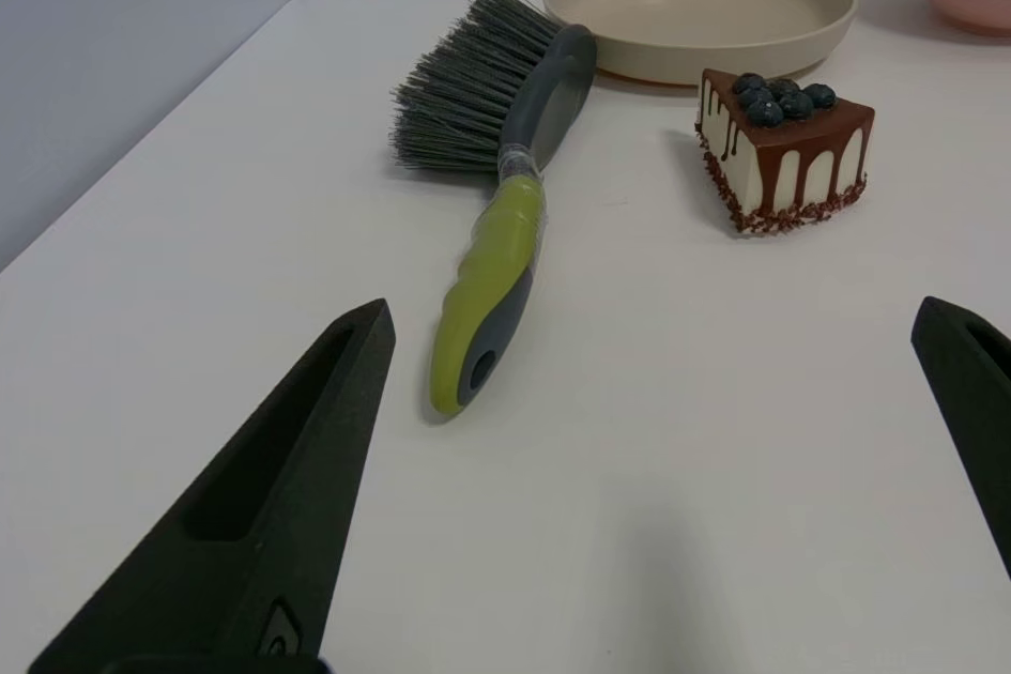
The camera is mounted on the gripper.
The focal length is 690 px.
How much is the width of the cake slice?
a) 7.8 centimetres b) 13.7 centimetres
Answer:
a
Which has the larger distance to the camera, the cake slice or the brush?
a) the brush b) the cake slice
Answer:
a
